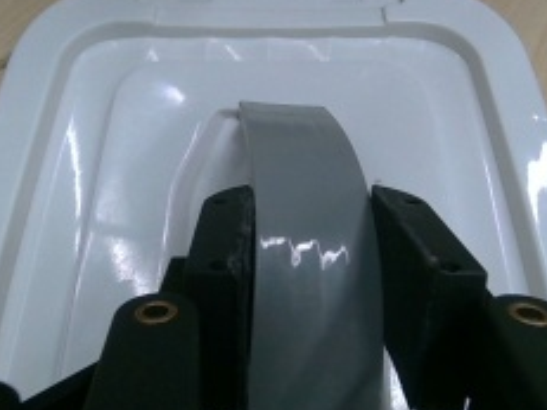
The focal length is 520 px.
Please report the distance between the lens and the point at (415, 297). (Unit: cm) I'd say 7.7 centimetres.
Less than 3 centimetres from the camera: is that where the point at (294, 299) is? no
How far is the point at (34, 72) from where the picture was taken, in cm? It's 16.5 centimetres away.
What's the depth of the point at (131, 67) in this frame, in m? The point at (131, 67) sits about 0.172 metres away.
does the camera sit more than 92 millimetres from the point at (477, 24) yes
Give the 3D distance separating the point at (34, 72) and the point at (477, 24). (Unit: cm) approx 14.9 centimetres
